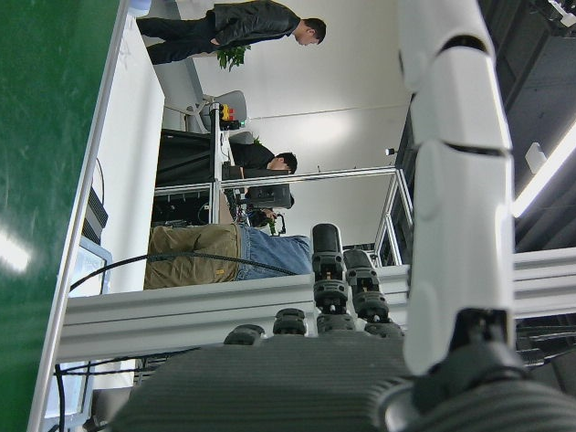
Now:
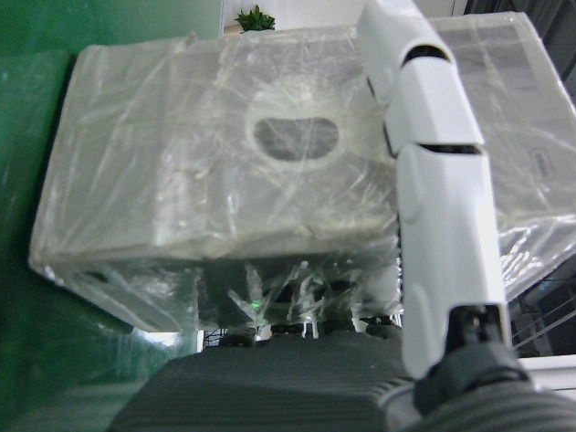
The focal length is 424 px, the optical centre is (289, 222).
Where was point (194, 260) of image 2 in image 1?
out of view
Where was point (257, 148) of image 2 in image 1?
out of view
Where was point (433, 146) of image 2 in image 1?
moved
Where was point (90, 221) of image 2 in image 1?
out of view
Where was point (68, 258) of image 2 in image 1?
out of view
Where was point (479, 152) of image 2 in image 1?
moved
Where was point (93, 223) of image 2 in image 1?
out of view
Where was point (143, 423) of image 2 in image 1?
on the gripper
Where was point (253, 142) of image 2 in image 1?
out of view
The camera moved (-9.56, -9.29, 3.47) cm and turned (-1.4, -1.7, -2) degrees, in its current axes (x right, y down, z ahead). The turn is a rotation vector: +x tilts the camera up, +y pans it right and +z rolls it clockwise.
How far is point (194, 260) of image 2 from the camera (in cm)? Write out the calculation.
Same point in image 1: out of view, so can't triangulate
Depth ≈ 15.2 cm
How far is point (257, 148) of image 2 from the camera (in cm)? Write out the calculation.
Same point in image 1: out of view, so can't triangulate
Depth ≈ 16.4 cm
